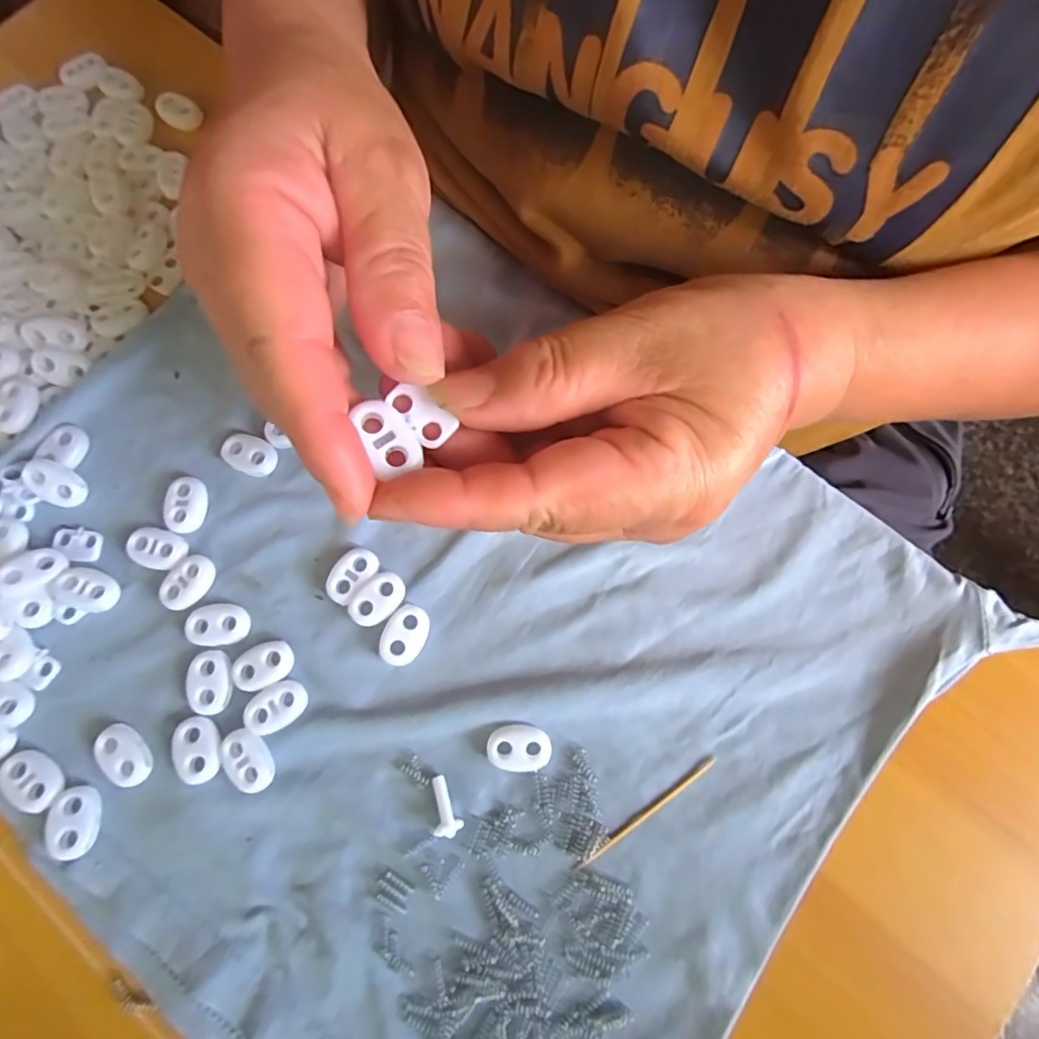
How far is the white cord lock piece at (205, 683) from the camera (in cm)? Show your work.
Edge pixels: (208, 650), (208, 716)
True span ~ 2.4 cm
Apparent span = 716 - 650 = 66 px
Focal length ~ 560 px
Depth = focal length * true span / apparent span = 560 * 2.4 / 66 = 20.4 cm
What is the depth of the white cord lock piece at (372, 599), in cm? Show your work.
Edge pixels: (398, 576), (356, 623)
True span ~ 2.4 cm
Apparent span = sqrt((398 - 356)**2 + (623 - 576)**2) = 63 px
Depth = focal length * true span / apparent span = 560 * 2.4 / 63 = 21.3 cm
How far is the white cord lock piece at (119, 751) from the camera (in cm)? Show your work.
Edge pixels: (102, 730), (142, 782)
True span ~ 2.3 cm
Apparent span = sqrt((142 - 102)**2 + (782 - 730)**2) = 66 px
Depth = focal length * true span / apparent span = 560 * 2.3 / 66 = 19.5 cm
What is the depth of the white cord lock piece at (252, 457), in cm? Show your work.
Edge pixels: (222, 444), (276, 465)
True span ~ 2.4 cm
Apparent span = sqrt((276 - 222)**2 + (465 - 444)**2) = 58 px
Depth = focal length * true span / apparent span = 560 * 2.4 / 58 = 23.2 cm
